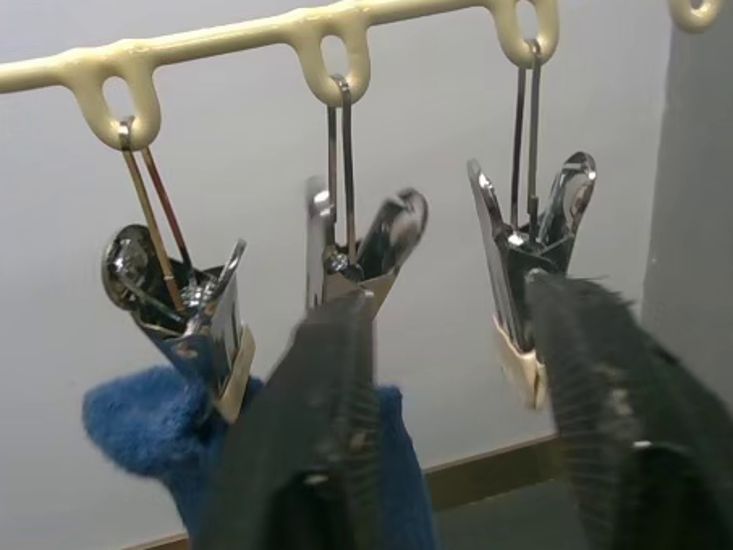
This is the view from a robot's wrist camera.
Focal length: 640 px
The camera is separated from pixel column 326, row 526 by 6.7 cm.
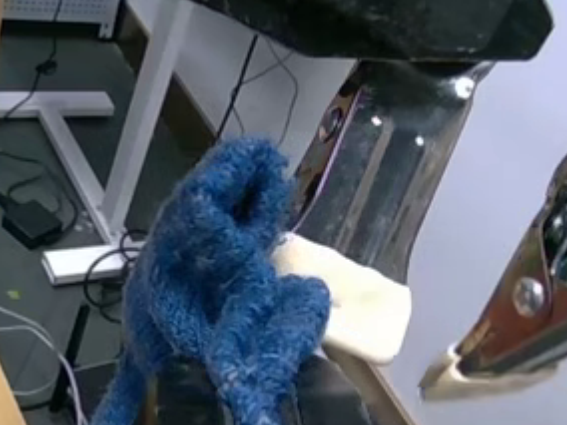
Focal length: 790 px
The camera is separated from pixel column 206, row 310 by 9.1 cm.
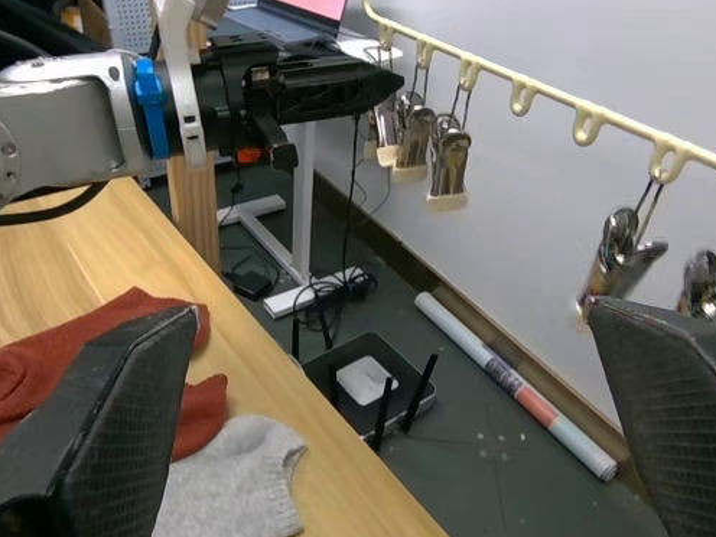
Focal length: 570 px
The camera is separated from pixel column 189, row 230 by 59.8 cm.
